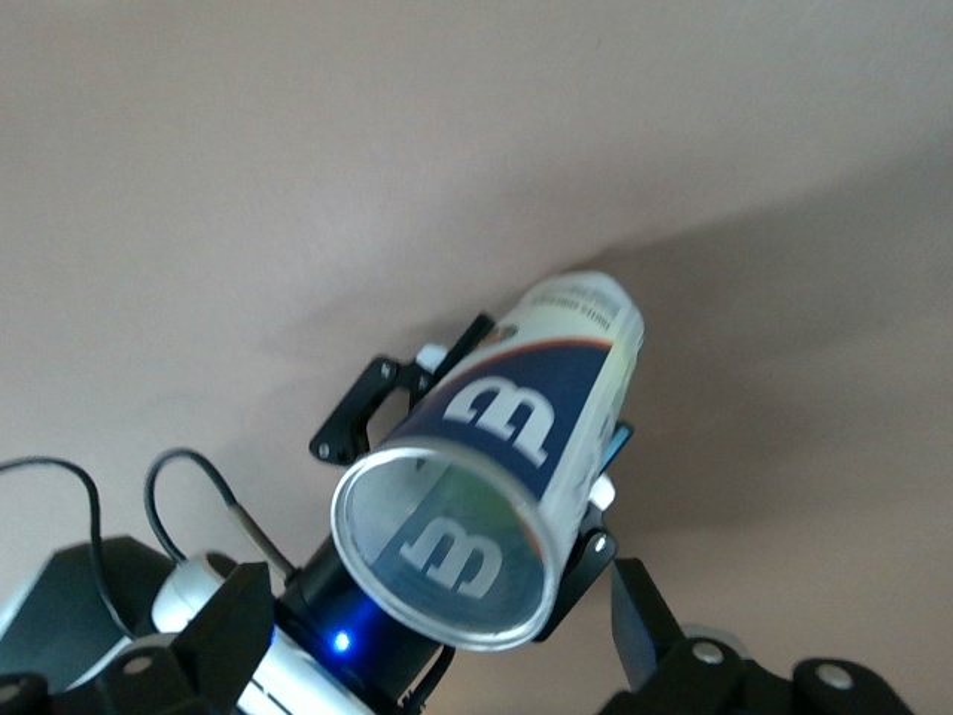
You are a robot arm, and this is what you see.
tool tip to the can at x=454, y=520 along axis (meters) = 0.044
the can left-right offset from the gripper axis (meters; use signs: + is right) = 0.002
